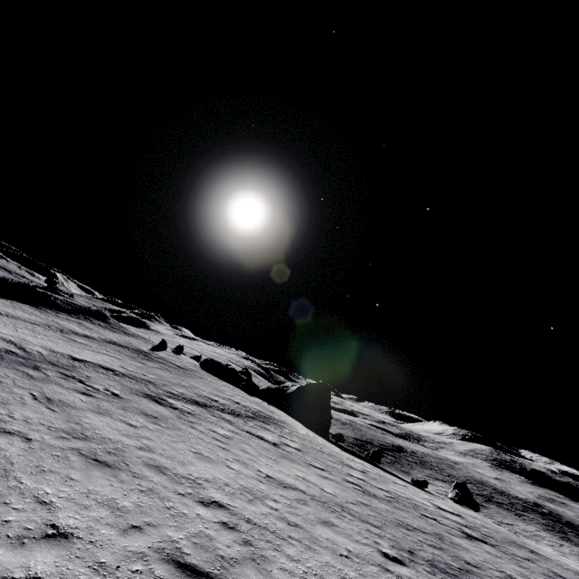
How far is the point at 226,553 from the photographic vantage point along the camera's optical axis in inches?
246

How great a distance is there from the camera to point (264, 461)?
13188 millimetres

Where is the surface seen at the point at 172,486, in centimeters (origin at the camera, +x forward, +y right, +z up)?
(804, -325, -546)

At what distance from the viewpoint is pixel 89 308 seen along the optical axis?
48062mm

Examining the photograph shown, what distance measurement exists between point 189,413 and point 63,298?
41.9 m

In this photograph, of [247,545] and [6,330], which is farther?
[6,330]

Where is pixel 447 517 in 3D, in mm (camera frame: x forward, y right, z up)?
(15641, 8529, -12293)

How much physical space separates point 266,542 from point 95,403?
8989 millimetres

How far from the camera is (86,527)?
5.41 m

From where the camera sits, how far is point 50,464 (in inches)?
269

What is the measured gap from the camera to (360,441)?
6488 cm

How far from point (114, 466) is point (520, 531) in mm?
60379

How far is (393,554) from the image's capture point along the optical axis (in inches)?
363

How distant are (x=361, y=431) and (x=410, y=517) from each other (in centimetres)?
6823

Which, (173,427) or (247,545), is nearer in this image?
(247,545)

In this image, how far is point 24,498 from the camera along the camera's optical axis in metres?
5.50

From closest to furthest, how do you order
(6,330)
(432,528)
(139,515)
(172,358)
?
(139,515) → (432,528) → (6,330) → (172,358)

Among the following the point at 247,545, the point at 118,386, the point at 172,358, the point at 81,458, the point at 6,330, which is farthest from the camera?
the point at 172,358

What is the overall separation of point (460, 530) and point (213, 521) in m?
13.8

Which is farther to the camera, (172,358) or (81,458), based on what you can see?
(172,358)

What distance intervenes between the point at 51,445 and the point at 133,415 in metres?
4.93

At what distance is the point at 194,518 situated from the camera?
275 inches

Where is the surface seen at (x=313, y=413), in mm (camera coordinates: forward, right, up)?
(36812, 3049, -15818)
